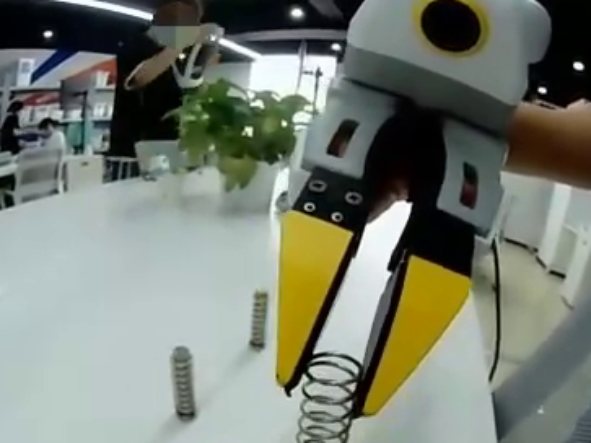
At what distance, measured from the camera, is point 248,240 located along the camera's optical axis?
621mm

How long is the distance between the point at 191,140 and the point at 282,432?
0.72 meters

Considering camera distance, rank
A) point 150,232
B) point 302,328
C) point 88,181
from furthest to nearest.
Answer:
1. point 88,181
2. point 150,232
3. point 302,328

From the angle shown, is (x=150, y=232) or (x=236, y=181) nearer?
(x=150, y=232)

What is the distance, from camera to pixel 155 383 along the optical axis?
0.770 ft

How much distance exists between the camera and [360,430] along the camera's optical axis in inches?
8.28

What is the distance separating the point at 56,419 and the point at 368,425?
0.24 m

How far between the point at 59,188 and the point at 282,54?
436.7 centimetres

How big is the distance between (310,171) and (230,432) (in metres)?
0.18

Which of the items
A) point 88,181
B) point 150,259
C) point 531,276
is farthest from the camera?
point 531,276

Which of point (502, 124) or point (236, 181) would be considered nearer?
point (502, 124)

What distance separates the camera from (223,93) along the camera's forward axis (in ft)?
2.56

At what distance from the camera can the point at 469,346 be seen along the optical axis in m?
0.34

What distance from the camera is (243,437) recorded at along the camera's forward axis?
0.639 ft

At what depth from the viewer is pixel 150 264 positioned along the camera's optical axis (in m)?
0.47

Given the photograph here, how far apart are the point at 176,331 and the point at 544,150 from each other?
1.260ft

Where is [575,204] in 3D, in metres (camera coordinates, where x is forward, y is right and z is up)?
(3.666, 3.859, 0.507)

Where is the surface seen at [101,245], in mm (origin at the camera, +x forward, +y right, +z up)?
(531, -335, -25)

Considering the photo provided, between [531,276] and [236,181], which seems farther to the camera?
[531,276]

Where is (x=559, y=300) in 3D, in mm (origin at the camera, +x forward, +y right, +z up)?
(2948, 2942, -697)

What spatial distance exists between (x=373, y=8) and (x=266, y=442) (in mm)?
249

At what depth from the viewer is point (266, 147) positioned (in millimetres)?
781

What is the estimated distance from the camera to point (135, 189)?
3.436 ft
